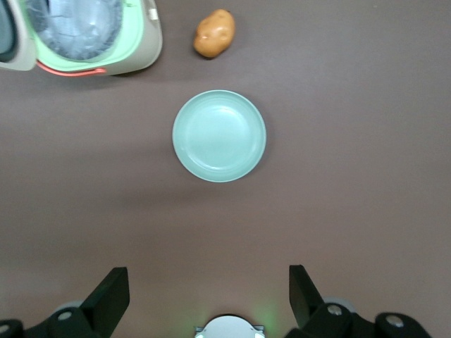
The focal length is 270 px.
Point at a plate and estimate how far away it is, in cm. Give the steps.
Position in the image: (220, 130)
Endpoints: (173, 136), (266, 136)
Size in the image = 266 - 173 = 93 px
Physical size ≈ 20.1 cm
Depth = focal length * physical size / size in the image = 270 * 20.1 / 93 = 58.4 cm
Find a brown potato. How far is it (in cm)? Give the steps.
Position in the image: (215, 32)
Endpoints: (197, 51), (232, 16)
Size in the image = sqrt((232 - 197)^2 + (51 - 16)^2) = 49 px
Physical size ≈ 9.1 cm
Depth = focal length * physical size / size in the image = 270 * 9.1 / 49 = 50.1 cm
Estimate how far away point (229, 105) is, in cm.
57.9
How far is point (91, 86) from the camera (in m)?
0.59
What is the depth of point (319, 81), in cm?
56.9
